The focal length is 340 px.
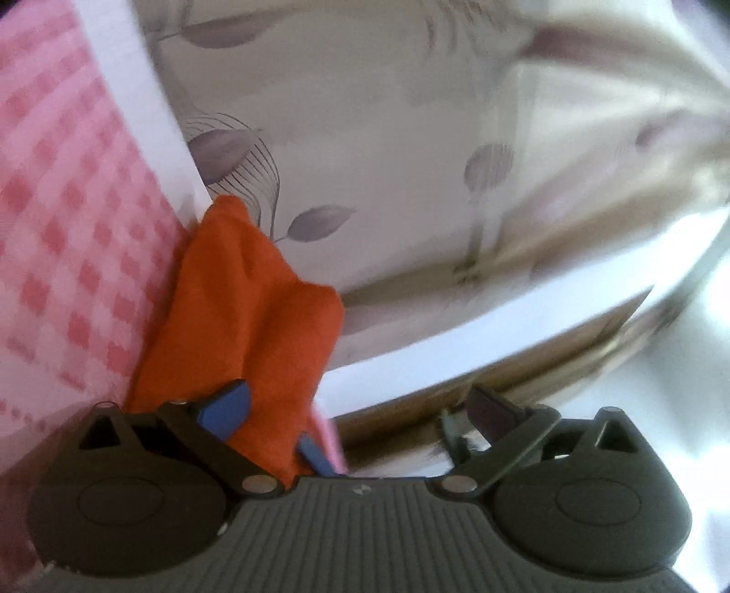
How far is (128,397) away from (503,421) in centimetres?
14.8

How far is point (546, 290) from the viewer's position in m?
0.78

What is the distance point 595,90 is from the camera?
31.1 cm

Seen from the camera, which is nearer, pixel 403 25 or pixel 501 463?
pixel 501 463

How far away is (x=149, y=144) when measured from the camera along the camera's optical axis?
0.602 feet

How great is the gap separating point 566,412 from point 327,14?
2163mm

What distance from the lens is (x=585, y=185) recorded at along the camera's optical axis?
18.57 inches

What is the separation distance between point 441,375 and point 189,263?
3.101ft

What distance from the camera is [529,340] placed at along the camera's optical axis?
104.4cm

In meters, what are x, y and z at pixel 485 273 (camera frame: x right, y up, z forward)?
(0.204, 0.052, 0.536)

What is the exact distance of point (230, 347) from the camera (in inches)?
6.05

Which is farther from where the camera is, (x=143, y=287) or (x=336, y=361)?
(x=336, y=361)

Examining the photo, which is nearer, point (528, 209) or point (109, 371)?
point (109, 371)

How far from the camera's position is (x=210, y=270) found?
17.9 centimetres

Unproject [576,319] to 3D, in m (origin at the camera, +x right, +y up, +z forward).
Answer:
(0.788, -0.057, 1.066)

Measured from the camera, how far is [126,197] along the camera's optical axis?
0.15 meters

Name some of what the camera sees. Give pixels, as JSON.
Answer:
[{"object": "garment", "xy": [255, 315]}, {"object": "pink checked cloth", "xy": [67, 219]}]

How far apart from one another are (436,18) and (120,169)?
293mm
